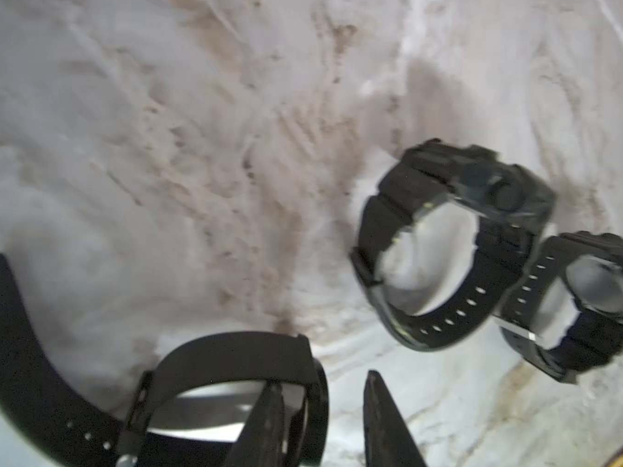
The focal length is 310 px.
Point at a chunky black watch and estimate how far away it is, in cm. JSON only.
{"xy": [438, 173], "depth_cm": 10.2}
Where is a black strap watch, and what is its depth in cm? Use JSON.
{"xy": [69, 429], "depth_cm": 9.0}
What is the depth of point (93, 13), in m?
0.087
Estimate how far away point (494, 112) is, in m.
0.162
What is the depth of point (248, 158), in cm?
11.0
